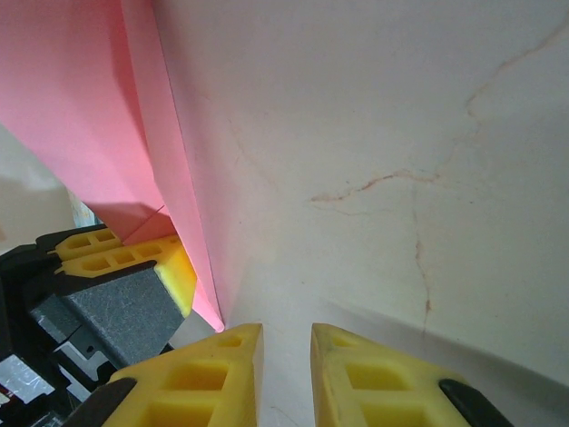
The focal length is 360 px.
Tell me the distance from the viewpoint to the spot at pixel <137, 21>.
135 millimetres or so.
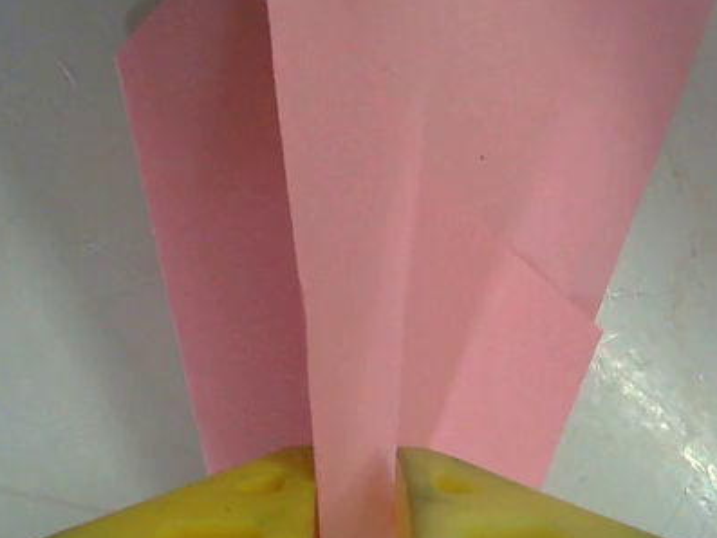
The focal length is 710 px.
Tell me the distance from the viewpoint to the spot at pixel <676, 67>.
149 millimetres or so.
